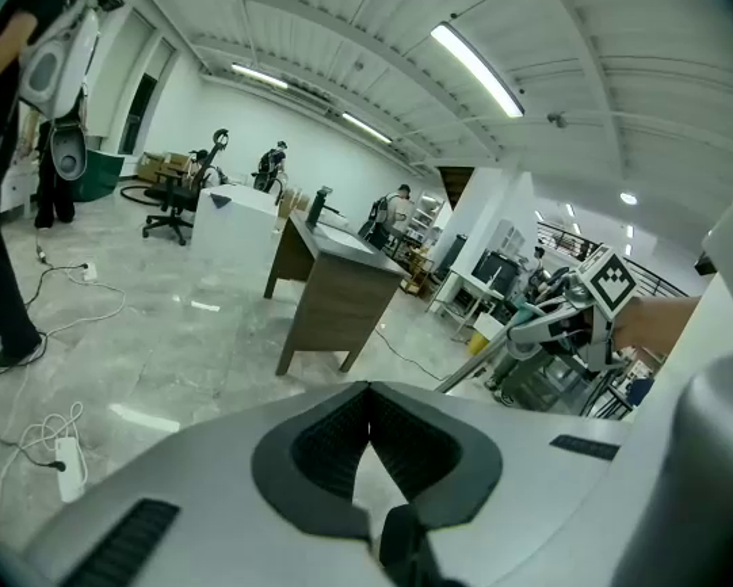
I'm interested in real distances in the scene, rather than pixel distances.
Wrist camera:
Question: Find the distance between pixel (476, 317) and pixel (308, 368). No need to be exact. Say it as you would aloud.
Answer: Two hundred forty-eight centimetres

Question: What distance is pixel (278, 100) from the camera at? No need to be exact. Say it as you would aloud.
Answer: Three hundred fifteen centimetres

Question: How much distance separates the camera from pixel (450, 296)? No need to be exact. Say it as you would aloud.
Answer: Three hundred two centimetres

Question: Is pixel (476, 317) farther from the camera than pixel (308, 368), or is it the other way around?
Answer: Pixel (476, 317)

Question: Tell me the distance from the viewpoint to pixel (321, 342). No need to be exact. Say it as you would aloud.
Answer: One hundred one centimetres

Question: Quick one: depth of pixel (365, 160)? No need to be exact. Say it as you would aloud.
Answer: Four hundred sixty-five centimetres

